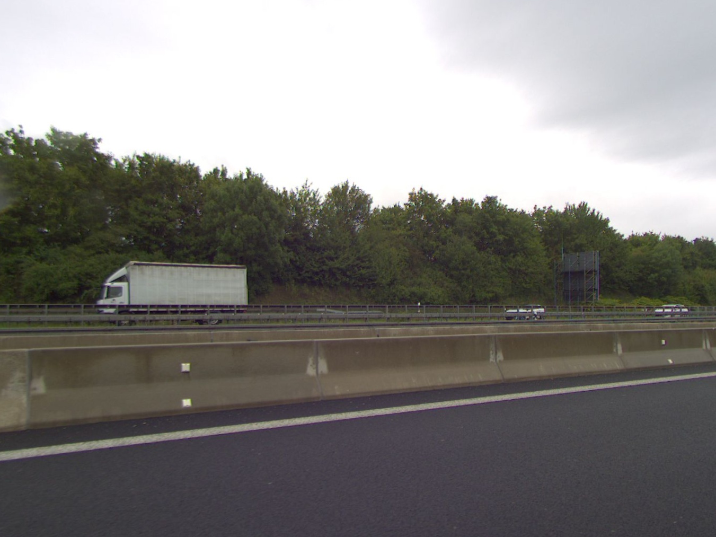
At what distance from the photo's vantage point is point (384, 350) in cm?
801

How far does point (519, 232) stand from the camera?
65.0m

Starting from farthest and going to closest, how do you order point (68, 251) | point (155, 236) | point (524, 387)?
point (155, 236) → point (68, 251) → point (524, 387)

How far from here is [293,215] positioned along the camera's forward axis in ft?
165

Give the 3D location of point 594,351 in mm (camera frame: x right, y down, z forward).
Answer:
(4827, 1629, 10667)

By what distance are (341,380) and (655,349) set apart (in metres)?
8.14

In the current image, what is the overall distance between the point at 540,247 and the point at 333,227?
2860 cm

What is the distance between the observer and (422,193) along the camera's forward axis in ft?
204

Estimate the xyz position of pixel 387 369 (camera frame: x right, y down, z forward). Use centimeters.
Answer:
(45, 150, 798)

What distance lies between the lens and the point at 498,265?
63171mm

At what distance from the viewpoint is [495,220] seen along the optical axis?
6447cm

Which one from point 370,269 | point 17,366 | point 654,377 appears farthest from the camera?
point 370,269

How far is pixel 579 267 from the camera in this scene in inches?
2549

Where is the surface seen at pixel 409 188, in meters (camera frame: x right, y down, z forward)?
(6.07, -9.10, 62.50)

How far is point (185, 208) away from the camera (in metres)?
44.6

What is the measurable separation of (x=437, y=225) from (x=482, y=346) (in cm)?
5518

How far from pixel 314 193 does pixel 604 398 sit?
4696 centimetres

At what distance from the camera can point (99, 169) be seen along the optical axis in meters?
43.7

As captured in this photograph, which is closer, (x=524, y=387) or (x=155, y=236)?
(x=524, y=387)

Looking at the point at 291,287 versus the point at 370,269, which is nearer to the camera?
the point at 291,287

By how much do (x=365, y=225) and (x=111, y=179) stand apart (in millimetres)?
25485

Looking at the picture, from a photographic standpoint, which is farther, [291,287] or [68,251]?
[291,287]

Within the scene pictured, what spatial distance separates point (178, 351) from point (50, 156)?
42.9 metres
